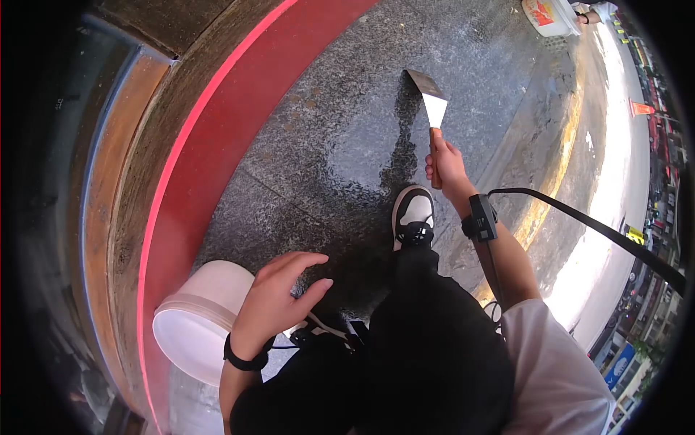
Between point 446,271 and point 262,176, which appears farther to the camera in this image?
point 446,271

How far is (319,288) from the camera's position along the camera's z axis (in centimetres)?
25.2

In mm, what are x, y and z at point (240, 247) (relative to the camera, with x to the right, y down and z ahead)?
(-266, 67, 466)

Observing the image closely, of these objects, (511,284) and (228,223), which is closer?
(511,284)

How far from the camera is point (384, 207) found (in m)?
0.507

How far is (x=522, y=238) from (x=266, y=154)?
1030 mm

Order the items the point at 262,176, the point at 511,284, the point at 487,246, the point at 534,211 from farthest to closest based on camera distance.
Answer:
the point at 534,211
the point at 262,176
the point at 487,246
the point at 511,284

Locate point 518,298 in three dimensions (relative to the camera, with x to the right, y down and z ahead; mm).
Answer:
(228, 110, 231)

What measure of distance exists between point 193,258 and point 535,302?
0.685 metres

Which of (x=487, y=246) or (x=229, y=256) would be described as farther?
(x=229, y=256)

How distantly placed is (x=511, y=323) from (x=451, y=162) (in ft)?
0.892

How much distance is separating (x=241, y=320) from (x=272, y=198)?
11.36 inches

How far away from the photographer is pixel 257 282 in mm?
230

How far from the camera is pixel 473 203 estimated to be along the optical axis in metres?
0.291

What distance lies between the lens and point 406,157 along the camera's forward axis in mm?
484

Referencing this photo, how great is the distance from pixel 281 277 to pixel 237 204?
29.2cm

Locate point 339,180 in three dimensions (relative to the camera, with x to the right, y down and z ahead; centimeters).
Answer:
(-3.3, -8.2, 47.0)

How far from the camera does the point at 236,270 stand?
44.5cm

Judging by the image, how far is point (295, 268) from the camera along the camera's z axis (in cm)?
23.8

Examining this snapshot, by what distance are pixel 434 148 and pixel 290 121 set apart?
293 millimetres

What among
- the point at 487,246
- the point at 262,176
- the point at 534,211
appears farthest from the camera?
the point at 534,211

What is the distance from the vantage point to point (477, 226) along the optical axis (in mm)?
291

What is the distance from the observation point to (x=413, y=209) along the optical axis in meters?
0.458
